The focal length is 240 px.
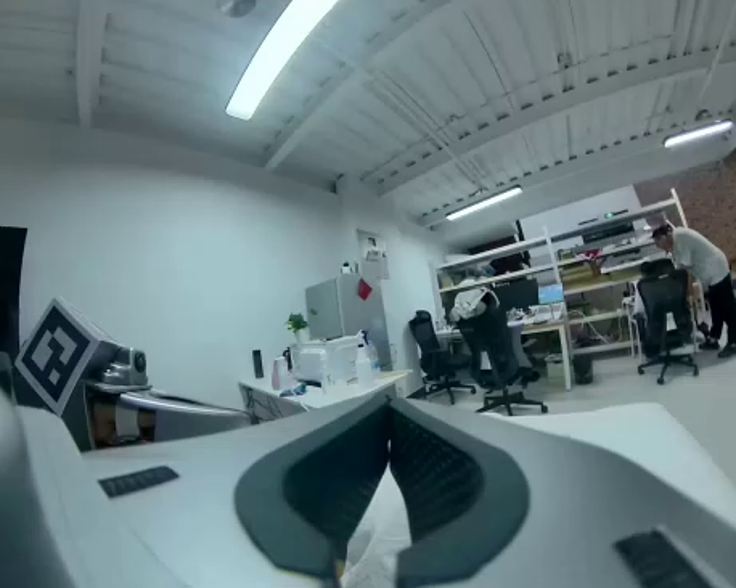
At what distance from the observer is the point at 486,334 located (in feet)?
6.22

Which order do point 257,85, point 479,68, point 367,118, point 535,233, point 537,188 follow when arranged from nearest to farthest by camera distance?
1. point 257,85
2. point 479,68
3. point 367,118
4. point 537,188
5. point 535,233

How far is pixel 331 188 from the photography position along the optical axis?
2.80m

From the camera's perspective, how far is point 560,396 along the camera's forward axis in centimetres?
188.7

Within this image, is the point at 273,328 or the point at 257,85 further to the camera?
the point at 273,328

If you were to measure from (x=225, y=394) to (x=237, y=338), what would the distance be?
1.429 ft

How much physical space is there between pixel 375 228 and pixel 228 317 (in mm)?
1937

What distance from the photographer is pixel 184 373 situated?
146.5cm

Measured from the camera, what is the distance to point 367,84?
1.53 meters

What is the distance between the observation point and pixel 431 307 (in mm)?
3948

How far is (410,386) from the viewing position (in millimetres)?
2847

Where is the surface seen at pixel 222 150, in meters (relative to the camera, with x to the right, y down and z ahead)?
(-1.387, -1.320, 1.877)

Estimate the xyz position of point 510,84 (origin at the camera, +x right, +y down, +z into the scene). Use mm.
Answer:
(1215, -1831, 1459)

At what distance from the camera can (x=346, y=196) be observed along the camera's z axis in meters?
2.70

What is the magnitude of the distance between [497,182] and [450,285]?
1.87 metres

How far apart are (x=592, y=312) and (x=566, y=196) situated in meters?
1.87

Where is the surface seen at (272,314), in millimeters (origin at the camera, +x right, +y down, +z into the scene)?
(-827, 178, 2032)

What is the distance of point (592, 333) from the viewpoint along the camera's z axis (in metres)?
2.49

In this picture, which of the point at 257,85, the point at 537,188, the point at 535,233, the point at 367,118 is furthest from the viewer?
the point at 535,233

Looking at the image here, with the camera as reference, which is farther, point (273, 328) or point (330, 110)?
point (273, 328)

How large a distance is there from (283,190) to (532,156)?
3194mm

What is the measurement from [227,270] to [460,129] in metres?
2.61

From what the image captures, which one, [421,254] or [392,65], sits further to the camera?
[421,254]
